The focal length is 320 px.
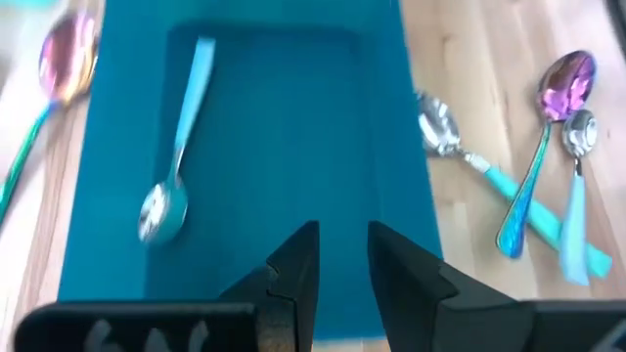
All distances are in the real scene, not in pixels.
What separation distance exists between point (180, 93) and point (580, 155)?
0.33 meters

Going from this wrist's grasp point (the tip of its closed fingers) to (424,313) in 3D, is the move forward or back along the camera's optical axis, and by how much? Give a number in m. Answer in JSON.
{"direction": "back", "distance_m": 0.046}

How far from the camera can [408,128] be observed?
0.20 metres

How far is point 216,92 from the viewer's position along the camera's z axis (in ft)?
0.82

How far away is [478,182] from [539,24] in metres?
0.18

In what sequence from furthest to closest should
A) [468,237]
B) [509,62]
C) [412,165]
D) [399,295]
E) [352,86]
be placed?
[509,62] > [352,86] > [468,237] > [412,165] > [399,295]

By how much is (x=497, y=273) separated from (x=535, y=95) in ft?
0.54

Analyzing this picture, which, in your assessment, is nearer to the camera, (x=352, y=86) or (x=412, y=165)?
(x=412, y=165)

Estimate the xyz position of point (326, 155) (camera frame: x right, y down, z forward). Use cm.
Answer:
(0.8, -1.8, 24.4)

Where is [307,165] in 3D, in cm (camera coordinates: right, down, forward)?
(-0.6, -1.0, 24.0)

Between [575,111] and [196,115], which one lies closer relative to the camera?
[196,115]

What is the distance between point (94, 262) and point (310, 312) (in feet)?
0.47

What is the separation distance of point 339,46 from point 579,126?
213mm

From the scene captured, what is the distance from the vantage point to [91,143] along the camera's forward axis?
0.534 ft

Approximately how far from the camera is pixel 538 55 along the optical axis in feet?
0.97

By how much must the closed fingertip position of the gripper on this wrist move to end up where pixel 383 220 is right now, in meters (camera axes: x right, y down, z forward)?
(0.040, 0.011, 0.124)

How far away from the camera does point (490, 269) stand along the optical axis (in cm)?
23.2

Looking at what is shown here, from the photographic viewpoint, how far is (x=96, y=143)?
0.549 ft

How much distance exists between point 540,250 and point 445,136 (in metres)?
0.11

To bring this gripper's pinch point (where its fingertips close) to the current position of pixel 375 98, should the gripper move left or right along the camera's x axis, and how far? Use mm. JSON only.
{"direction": "right", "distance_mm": 38}

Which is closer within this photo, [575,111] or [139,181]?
[139,181]

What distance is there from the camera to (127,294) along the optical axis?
0.648 feet

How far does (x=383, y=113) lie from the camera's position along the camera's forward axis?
239 millimetres

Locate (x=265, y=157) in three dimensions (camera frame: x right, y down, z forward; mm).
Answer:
(-38, -16, 238)

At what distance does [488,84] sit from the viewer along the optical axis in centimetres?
27.9

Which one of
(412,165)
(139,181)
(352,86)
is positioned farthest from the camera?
(352,86)

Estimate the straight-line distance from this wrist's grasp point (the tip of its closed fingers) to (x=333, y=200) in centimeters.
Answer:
12.5
